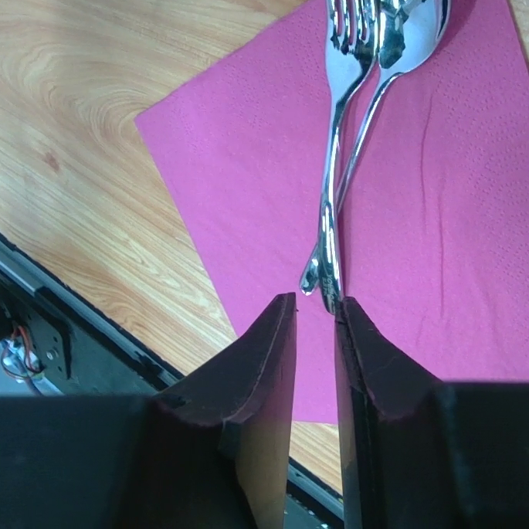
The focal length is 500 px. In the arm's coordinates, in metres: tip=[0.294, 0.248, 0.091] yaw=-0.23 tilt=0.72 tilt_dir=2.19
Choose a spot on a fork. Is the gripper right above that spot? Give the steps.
Fork: at (345, 42)
Going straight down, the gripper lands at: (414, 226)
Error right in the picture ≈ -0.029 m
Error up in the picture ≈ 0.071 m
Picture right, in the arm's axes = (cos(yaw), sin(yaw)) = (cos(-0.23), sin(-0.23)) = (0.974, -0.228)
Picture up, in the arm's axes = (-sin(yaw), cos(yaw)) = (0.228, 0.974)
Move = error right · picture right + error up · picture up = -0.029 · (0.974, -0.228) + 0.071 · (0.228, 0.974) = (-0.012, 0.076) m
New position = tip + move = (0.294, 0.248) + (-0.012, 0.076) = (0.282, 0.324) m
Length of the move = √((-0.012)² + 0.076²) = 0.077 m
Lined up (within 0.02 m)? 0.077 ≥ 0.02, so no
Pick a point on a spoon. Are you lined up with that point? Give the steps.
Spoon: at (406, 19)
Going straight down, the gripper lands at: (414, 226)
Error right in the picture ≈ -0.003 m
Error up in the picture ≈ 0.078 m
Picture right, in the arm's axes = (cos(yaw), sin(yaw)) = (cos(-0.23), sin(-0.23)) = (0.974, -0.228)
Picture up, in the arm's axes = (-sin(yaw), cos(yaw)) = (0.228, 0.974)
Move = error right · picture right + error up · picture up = -0.003 · (0.974, -0.228) + 0.078 · (0.228, 0.974) = (0.015, 0.077) m
New position = tip + move = (0.294, 0.248) + (0.015, 0.077) = (0.309, 0.325) m
Length of the move = √(0.015² + 0.077²) = 0.078 m
Lined up (within 0.02 m)? 0.078 ≥ 0.02, so no
